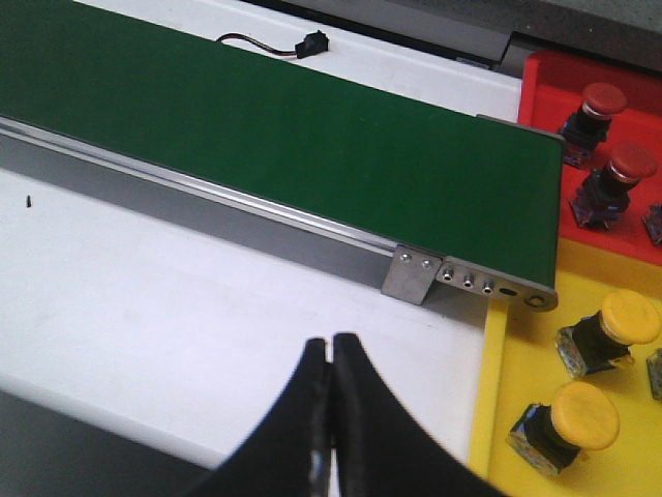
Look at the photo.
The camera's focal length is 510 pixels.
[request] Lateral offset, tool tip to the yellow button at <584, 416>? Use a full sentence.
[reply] The lateral move that lines the hand up with the yellow button at <584, 416> is 141 millimetres to the right.
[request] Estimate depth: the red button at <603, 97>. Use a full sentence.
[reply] The red button at <603, 97> sits 452 millimetres from the camera.
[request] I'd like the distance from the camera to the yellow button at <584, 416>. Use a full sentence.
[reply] The yellow button at <584, 416> is at a depth of 289 millimetres.
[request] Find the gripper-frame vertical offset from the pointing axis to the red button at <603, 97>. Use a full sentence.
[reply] According to the wrist camera, the red button at <603, 97> sits relative to the claw's center line at 27 millimetres up.
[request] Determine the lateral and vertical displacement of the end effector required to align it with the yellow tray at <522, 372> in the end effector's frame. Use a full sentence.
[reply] The in-plane displacement from the gripper axis to the yellow tray at <522, 372> amounts to 140 millimetres to the right and 156 millimetres down.
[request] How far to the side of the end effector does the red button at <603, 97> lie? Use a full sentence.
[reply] Seen from the wrist camera, the red button at <603, 97> is offset from the fingertips by 237 millimetres to the right.
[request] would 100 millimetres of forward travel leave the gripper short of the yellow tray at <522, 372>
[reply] Yep.
